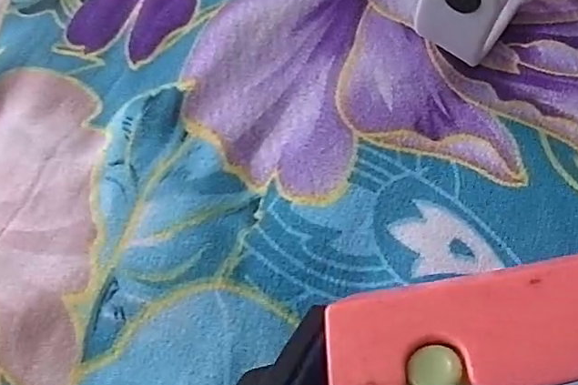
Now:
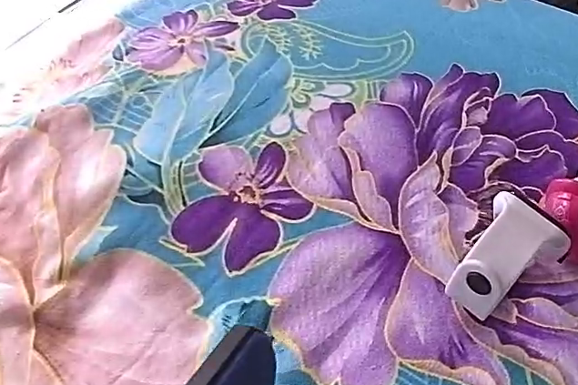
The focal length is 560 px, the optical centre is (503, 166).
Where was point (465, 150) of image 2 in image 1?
out of view
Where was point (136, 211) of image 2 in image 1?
[27, 24]
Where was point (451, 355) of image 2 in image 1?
[432, 121]
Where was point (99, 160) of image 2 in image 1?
out of view
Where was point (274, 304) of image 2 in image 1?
[187, 88]
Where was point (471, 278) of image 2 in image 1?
out of view
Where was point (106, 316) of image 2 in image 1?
out of view
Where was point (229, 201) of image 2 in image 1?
out of view
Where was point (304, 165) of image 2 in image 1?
out of view
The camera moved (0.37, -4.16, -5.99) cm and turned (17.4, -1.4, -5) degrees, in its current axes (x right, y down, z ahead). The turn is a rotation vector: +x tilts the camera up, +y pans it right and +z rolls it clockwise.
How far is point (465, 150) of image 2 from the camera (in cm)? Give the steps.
Match in image 1: out of view, so can't triangulate
Depth by eye ≈ 29.5 cm
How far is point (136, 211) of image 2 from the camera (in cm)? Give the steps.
Match in image 1: (27, 24)
Lens distortion: too large to triangulate
Depth by eye ≈ 22.1 cm
